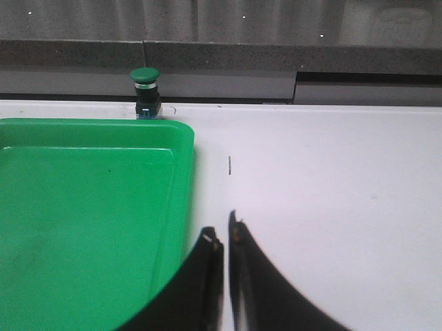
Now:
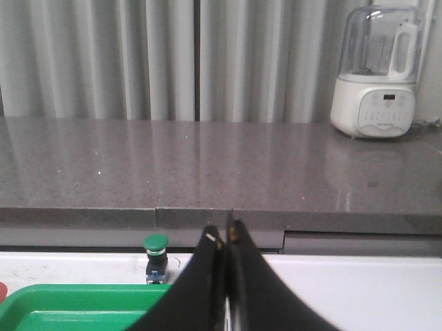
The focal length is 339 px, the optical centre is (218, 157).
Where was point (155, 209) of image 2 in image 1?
[142, 43]
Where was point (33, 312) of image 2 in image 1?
[6, 148]
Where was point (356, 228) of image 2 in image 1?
[383, 68]
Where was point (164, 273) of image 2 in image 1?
[156, 113]
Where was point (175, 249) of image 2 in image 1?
[169, 99]
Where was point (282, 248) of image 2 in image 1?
[292, 98]
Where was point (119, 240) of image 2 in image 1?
[103, 85]
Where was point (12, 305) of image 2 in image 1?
out of view
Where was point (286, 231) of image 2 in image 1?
[299, 73]
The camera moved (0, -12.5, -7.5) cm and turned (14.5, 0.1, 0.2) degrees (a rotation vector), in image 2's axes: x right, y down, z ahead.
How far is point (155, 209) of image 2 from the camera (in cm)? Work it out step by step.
Match in image 1: (142, 43)
Lens distortion: small
With the camera's turn undone = (142, 43) rotated by (-14.5, -0.1, -0.2) degrees = (145, 133)
Disparity in y = 133 − 209 = -76 px
Pixels from centre = 133 − 157 = -24 px
Depth = (focal length × move down − pixels from centre × move ahead) / disparity = (339 × (-12.5) − (-24) × (-7.5)) / (-76) = (-4237.5 − 180) / (-76) = -4417.5 / (-76) = 58.1 cm
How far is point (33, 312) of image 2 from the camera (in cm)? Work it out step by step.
Match in image 1: (6, 148)
Lens distortion: small
With the camera's turn undone = (6, 148) rotated by (-14.5, -0.1, -0.2) degrees = (0, 236)
Disparity in y = 236 − 312 = -76 px
Pixels from centre = 236 − 157 = 79 px
Depth = (focal length × move down − pixels from centre × move ahead) / disparity = (339 × (-12.5) − 79 × (-7.5)) / (-76) = (-4237.5 − (-592.5)) / (-76) = -3645 / (-76) = 48.0 cm
